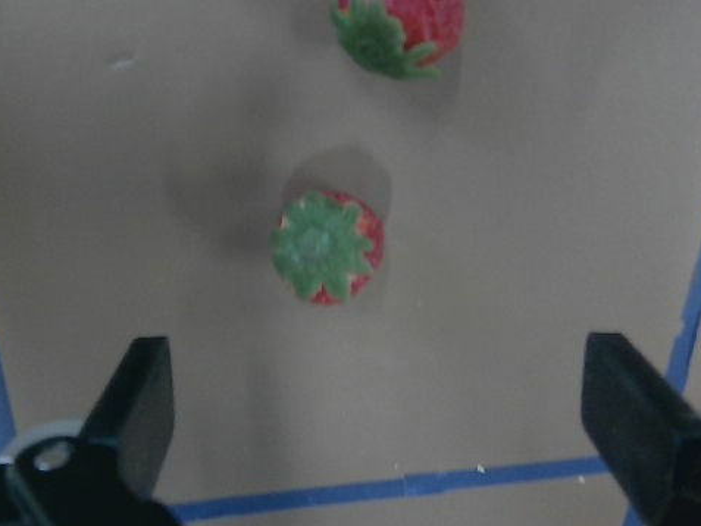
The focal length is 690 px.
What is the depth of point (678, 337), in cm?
24.6
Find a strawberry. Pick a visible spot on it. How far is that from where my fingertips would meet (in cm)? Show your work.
Where the fingertips would meet: at (375, 353), depth ≈ 15.9 cm
Strawberry: at (397, 12), depth ≈ 15.5 cm
Forward = object depth − fingertip depth = 15.5 − 15.9 = -0.4 cm
Right of the fingertips ≈ 0.5 cm
Down from the fingertips ≈ -7.8 cm
Distance = √(forward² + right² + down²) = √((-0.4)² + 0.5² + (-7.8)²) = 7.8 cm
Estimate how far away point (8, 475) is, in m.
0.096
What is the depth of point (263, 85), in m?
0.187
